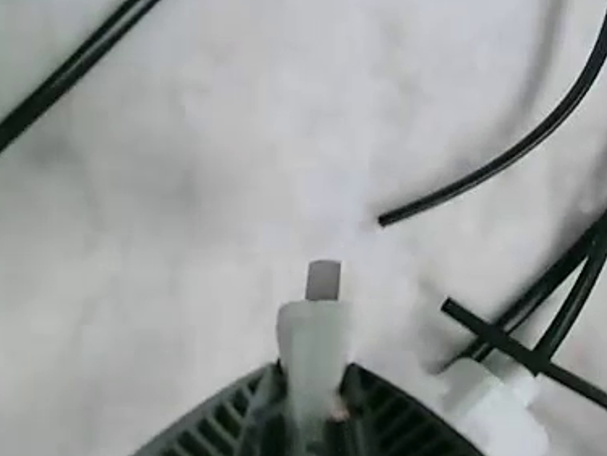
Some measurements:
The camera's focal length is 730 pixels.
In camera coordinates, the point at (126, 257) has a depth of 7 inches.
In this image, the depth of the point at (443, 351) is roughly 8 inches.
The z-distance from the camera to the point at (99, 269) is 7 inches.
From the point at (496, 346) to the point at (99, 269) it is 4 inches.
